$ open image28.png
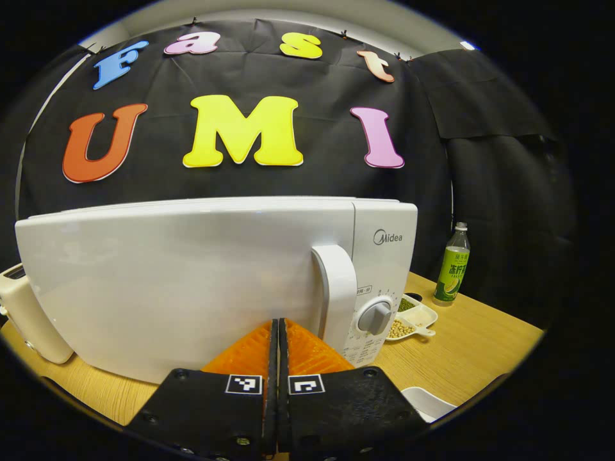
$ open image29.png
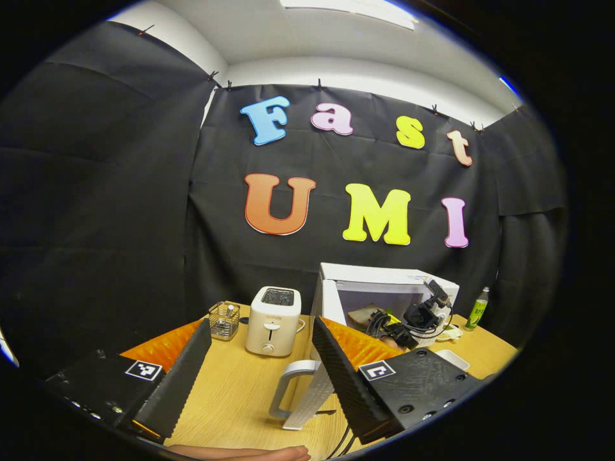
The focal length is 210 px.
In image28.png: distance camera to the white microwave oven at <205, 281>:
11.6 cm
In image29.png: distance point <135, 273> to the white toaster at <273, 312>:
55.6 cm
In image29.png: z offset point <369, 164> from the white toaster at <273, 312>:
49.9 cm
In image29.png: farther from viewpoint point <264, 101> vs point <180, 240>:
Point <264, 101>
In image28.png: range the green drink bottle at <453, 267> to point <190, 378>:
45.8 cm
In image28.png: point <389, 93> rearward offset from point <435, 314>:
32.3 cm
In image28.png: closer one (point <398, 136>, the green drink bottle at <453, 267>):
The green drink bottle at <453, 267>
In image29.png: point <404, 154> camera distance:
92.7 cm
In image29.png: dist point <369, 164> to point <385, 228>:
34.7 cm
